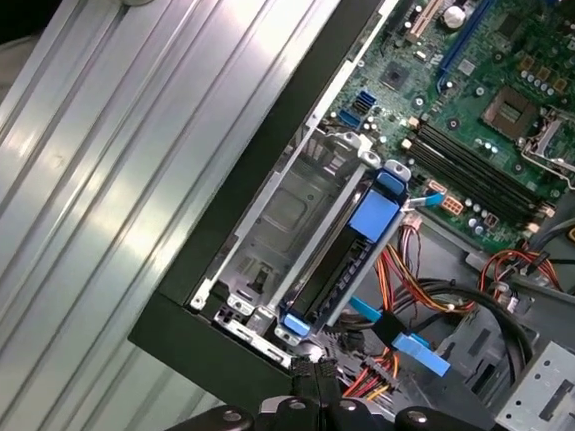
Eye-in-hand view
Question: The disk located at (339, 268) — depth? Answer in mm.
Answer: 251 mm

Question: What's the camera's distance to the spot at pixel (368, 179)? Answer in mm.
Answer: 252 mm

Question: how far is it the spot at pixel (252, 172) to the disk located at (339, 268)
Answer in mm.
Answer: 82 mm

